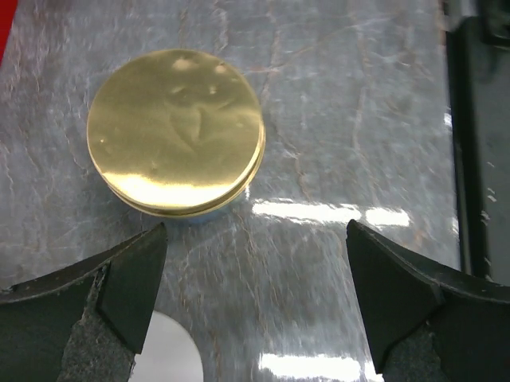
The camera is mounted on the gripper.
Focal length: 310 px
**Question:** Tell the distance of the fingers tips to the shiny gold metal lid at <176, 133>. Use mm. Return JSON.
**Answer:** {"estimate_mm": 59}

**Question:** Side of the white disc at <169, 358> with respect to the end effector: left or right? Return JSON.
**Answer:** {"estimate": "left"}

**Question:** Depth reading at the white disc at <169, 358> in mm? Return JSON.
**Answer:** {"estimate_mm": 181}

